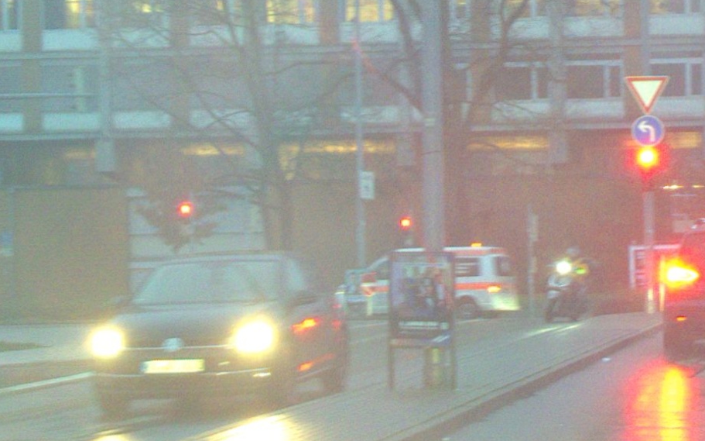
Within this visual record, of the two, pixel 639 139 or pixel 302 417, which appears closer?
pixel 302 417

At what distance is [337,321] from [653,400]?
40.8 m

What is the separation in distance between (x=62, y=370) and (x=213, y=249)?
2.49 ft

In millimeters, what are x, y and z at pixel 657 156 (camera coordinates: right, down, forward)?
(5889, -1229, 51046)

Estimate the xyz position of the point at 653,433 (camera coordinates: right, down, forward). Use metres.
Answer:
(5.81, 4.09, 50.98)

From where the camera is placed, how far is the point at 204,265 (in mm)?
10578

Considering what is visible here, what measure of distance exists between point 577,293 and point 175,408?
41.0 meters

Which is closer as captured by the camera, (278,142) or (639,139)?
(278,142)

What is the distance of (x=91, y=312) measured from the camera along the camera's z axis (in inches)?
415

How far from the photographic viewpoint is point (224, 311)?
34.6 feet

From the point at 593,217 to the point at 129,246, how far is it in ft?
135

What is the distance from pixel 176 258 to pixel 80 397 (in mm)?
665

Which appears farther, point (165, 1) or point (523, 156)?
point (523, 156)

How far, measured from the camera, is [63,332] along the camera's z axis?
1049cm

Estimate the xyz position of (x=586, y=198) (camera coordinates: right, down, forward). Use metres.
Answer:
(4.54, -0.42, 51.21)

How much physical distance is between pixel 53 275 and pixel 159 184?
21.8 inches

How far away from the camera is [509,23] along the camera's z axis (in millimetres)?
51255

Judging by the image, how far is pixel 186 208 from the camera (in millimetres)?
10529

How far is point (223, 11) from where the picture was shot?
10532mm

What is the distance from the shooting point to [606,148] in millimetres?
51169

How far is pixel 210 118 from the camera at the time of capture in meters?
10.5
